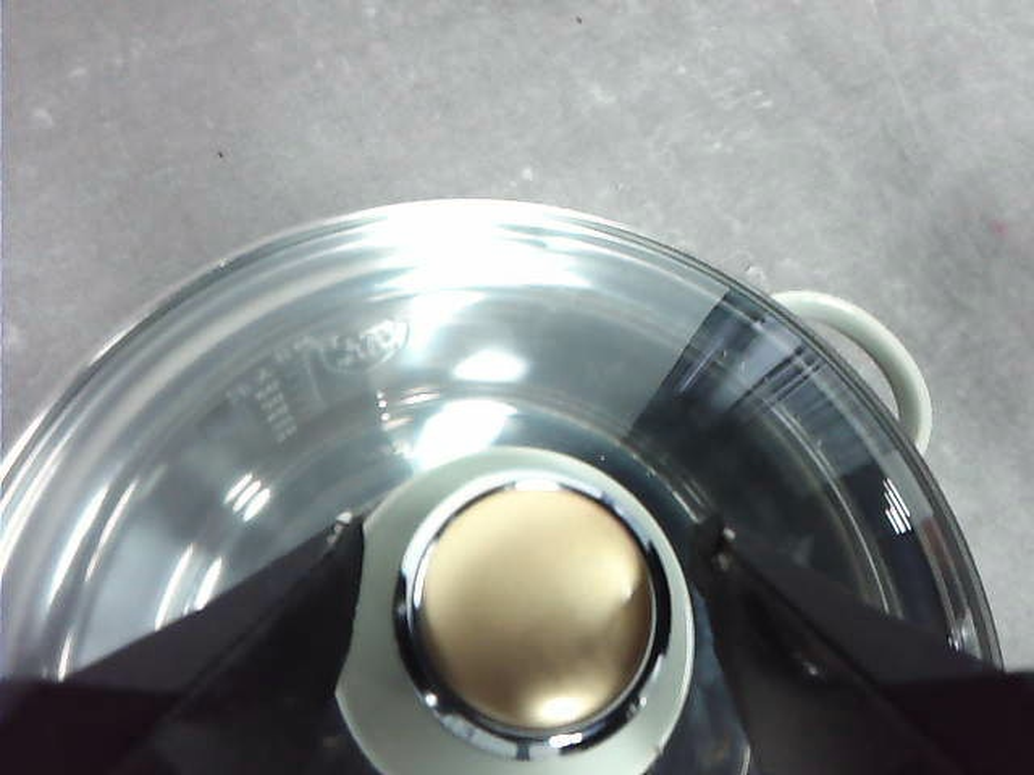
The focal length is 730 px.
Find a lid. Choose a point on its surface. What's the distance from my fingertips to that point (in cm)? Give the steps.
Where the fingertips would meet: pixel (528, 536), depth: about 13.3 cm
Lid: pixel (375, 347), depth: about 23.0 cm
Forward = object depth - fingertip depth = 23.0 - 13.3 = 9.7 cm
Right of the fingertips: about -4.8 cm
Down from the fingertips: about -4.0 cm
Total distance = sqrt(forward^2 + right^2 + down^2) = sqrt(9.7^2 + (-4.8)^2 + (-4.0)^2) = 11.5 cm
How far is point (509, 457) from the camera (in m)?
0.145
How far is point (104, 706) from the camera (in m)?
0.065
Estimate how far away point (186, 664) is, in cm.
8.1
